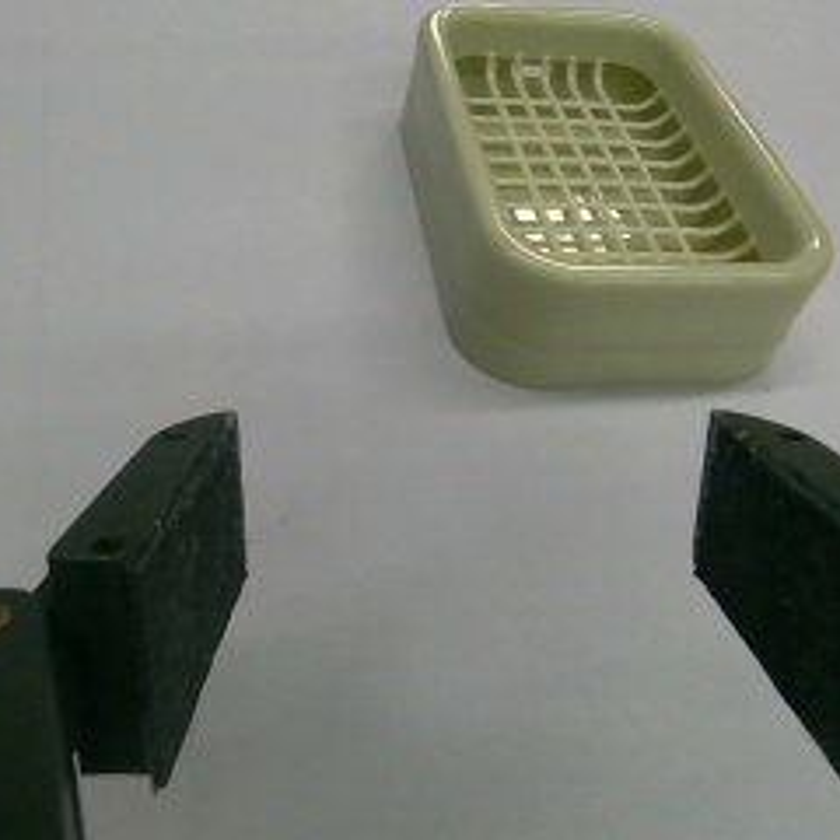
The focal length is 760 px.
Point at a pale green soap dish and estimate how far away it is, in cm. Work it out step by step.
Pixel: (624, 236)
Opposite edges: (418, 197), (803, 197)
Apparent size = 803 - 418 = 385 px
True size: about 9.5 cm
Depth = focal length * true size / apparent size = 760 * 9.5 / 385 = 18.8 cm
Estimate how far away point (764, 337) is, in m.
0.17
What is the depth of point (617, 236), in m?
0.19
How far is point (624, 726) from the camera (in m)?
0.13
